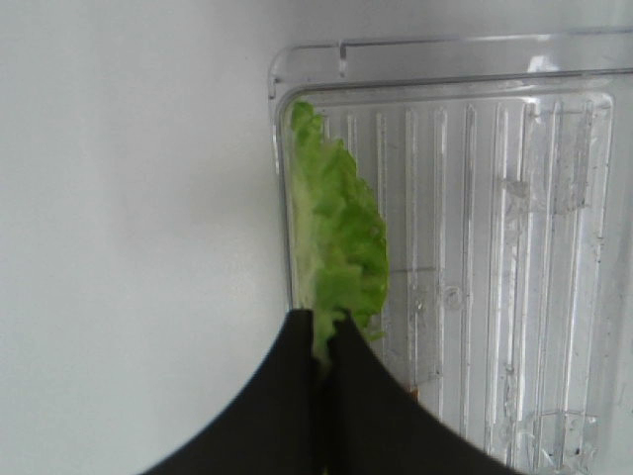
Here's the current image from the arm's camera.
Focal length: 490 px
Seen from the camera, the spot at (439,307) lies at a depth of 20.1 centimeters.
The scene depth at the spot at (351,36) is 17.6 centimeters.
Looking at the spot at (258,355) and the spot at (286,45), the camera sits closer to the spot at (286,45).
Going straight from the spot at (351,36) to the spot at (141,406) covers 16.8 centimeters.
Along the camera's viewing axis, the spot at (597,212) is 19.6 centimeters out.
The spot at (241,191) is at a depth of 18.5 centimeters.
The distance between the lens and the spot at (141,406) is 20.3 centimeters.
